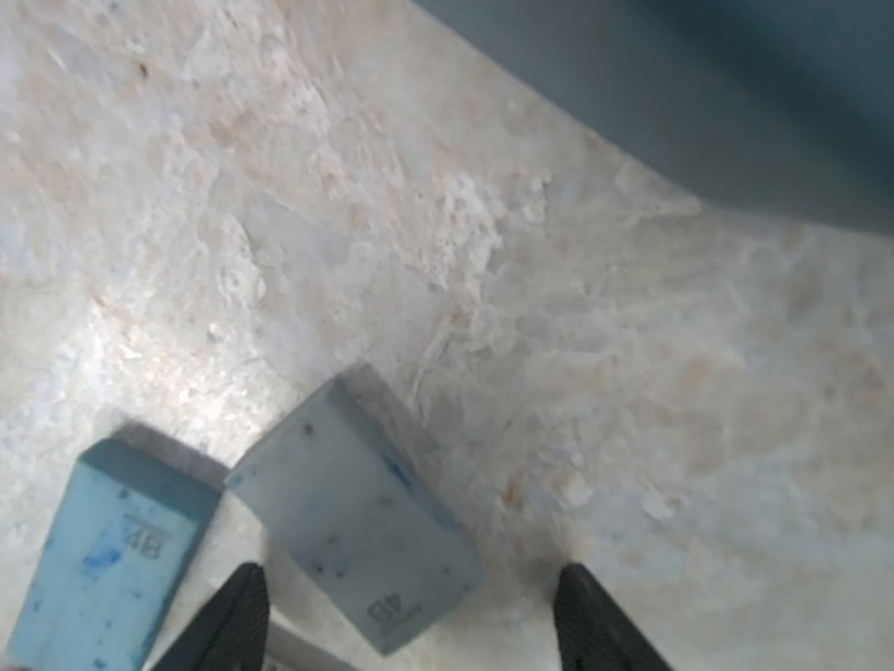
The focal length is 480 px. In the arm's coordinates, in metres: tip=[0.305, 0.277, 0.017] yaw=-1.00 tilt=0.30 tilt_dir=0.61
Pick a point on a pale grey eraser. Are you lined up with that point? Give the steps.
Pale grey eraser: pixel (361, 526)
Spot straight below the gripper: (417, 592)
Error right in the picture ≈ -0.009 m
Error up in the picture ≈ 0.017 m
Picture right, in the arm's axes = (cos(yaw), sin(yaw)) = (cos(-1.00), sin(-1.00)) = (0.540, -0.841)
Picture up, in the arm's axes = (-sin(yaw), cos(yaw)) = (0.841, 0.540)
Move = error right * picture right + error up * picture up = -0.009 * (0.540, -0.841) + 0.017 * (0.841, 0.540) = (0.009, 0.017) m
Target = tip + move = (0.305, 0.277) + (0.009, 0.017) = (0.314, 0.294) m
Distance to move = sqrt(0.009^2 + 0.017^2) = 0.019 m
Lined up (within 0.02 m)? 0.019 < 0.02, so yes
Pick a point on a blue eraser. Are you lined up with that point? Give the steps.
Blue eraser: pixel (106, 578)
Spot straight below the gripper: (417, 592)
Error right in the picture ≈ -0.057 m
Error up in the picture ≈ 0.006 m
Picture right, in the arm's axes = (cos(yaw), sin(yaw)) = (cos(-1.00), sin(-1.00)) = (0.540, -0.841)
Picture up, in the arm's axes = (-sin(yaw), cos(yaw)) = (0.841, 0.540)
Move = error right * picture right + error up * picture up = -0.057 * (0.540, -0.841) + 0.006 * (0.841, 0.540) = (-0.026, 0.051) m
Target = tip + move = (0.305, 0.277) + (-0.026, 0.051) = (0.279, 0.328) m
Distance to move = sqrt((-0.026)^2 + 0.051^2) = 0.057 m
Lined up (within 0.02 m)? 0.057 >= 0.02, so no
